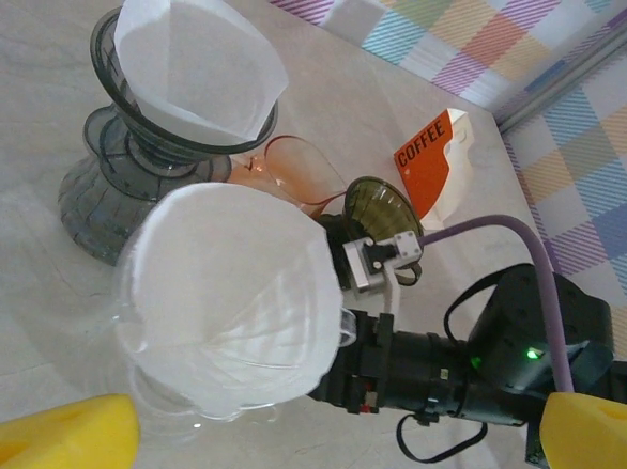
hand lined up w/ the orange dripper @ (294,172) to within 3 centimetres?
nope
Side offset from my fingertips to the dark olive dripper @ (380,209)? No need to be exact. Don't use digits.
right: five centimetres
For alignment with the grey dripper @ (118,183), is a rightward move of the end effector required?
nope
